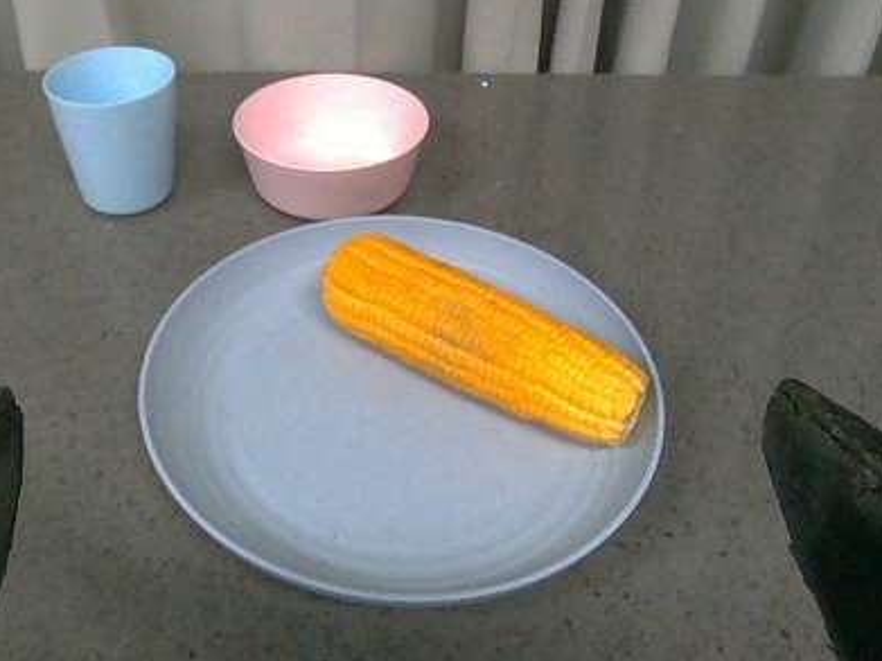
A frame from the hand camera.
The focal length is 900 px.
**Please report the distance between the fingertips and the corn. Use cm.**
30.4 centimetres

